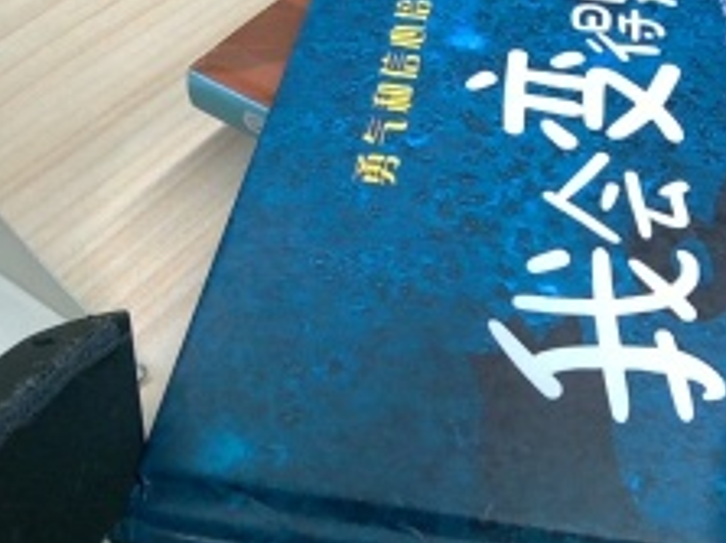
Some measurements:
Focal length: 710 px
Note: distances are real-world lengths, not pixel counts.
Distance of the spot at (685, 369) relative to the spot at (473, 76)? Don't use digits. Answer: Seven centimetres.
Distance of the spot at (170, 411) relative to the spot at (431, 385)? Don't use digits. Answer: Three centimetres.
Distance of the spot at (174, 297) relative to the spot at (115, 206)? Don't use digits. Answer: Three centimetres.
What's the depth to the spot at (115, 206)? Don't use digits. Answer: Seventeen centimetres.
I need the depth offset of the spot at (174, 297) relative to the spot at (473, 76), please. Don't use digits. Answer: Three centimetres.
